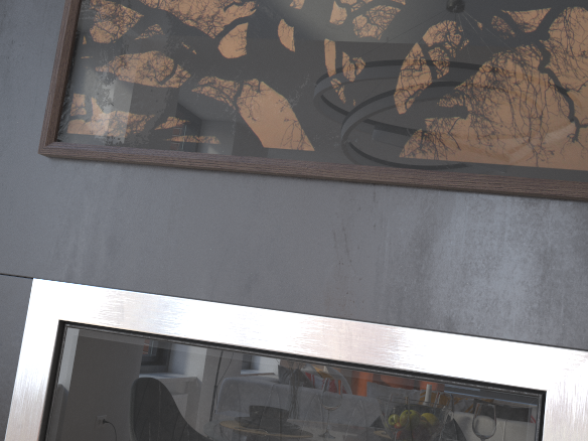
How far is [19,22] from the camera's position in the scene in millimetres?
1792

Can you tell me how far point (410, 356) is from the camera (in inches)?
57.8

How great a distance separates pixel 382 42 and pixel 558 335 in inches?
22.5

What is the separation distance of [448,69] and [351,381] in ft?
1.80

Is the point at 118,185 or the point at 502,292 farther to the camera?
the point at 118,185

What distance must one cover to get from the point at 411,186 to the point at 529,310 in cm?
28

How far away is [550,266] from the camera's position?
1432 millimetres

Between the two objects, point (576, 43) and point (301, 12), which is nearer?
point (576, 43)

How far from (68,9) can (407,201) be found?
77 cm

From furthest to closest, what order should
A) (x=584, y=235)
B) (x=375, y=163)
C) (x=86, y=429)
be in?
1. (x=86, y=429)
2. (x=375, y=163)
3. (x=584, y=235)

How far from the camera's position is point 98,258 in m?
1.66

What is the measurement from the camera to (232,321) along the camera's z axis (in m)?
1.56

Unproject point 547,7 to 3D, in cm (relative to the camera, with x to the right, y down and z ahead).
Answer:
(42, -35, 148)

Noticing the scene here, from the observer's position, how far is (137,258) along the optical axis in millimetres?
1638

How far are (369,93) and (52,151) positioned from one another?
614 mm

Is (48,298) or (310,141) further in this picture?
(48,298)

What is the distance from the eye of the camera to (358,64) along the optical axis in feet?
5.11

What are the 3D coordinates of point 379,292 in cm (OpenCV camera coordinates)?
(14, 12, 150)

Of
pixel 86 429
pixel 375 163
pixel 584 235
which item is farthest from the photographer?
pixel 86 429

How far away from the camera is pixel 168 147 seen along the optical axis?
1.64 metres

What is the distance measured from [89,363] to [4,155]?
450 millimetres

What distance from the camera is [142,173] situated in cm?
166

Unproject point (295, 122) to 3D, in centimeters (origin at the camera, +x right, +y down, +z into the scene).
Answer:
(0, -17, 157)
